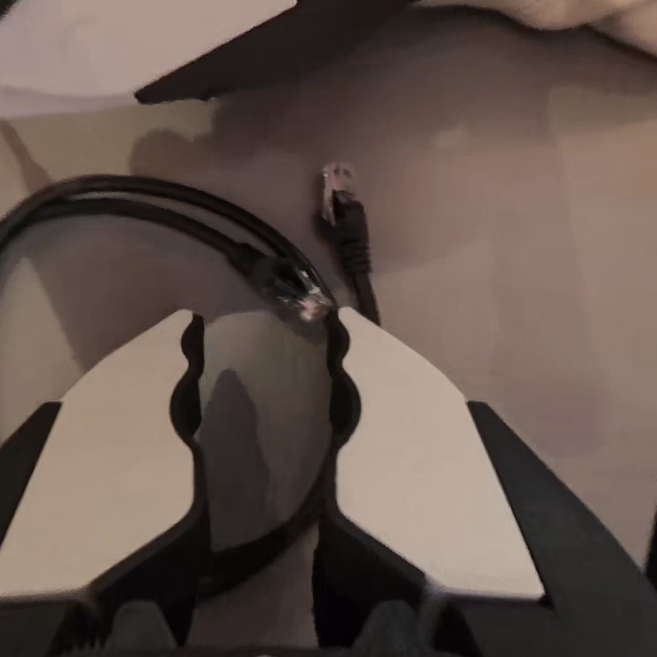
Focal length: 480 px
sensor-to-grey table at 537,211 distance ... 19.9 cm
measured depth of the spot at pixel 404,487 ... 7.6 cm
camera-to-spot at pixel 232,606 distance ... 15.1 cm
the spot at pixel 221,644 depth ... 14.8 cm
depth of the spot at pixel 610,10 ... 20.0 cm
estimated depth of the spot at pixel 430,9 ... 21.7 cm
